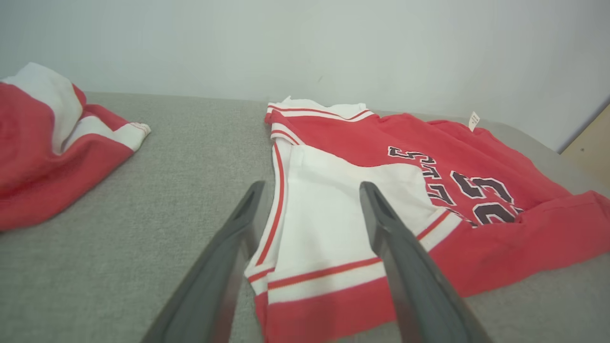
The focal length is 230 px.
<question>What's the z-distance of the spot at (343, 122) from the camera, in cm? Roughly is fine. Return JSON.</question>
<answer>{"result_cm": 31}</answer>
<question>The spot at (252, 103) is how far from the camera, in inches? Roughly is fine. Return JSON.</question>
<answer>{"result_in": 14}</answer>
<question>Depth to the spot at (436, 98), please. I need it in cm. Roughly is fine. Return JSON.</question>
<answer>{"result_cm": 66}</answer>
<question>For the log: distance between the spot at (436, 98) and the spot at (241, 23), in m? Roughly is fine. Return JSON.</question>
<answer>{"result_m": 0.55}</answer>
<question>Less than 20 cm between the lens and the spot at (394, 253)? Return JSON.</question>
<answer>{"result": true}</answer>
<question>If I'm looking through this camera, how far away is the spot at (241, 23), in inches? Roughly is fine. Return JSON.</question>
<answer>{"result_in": 17}</answer>
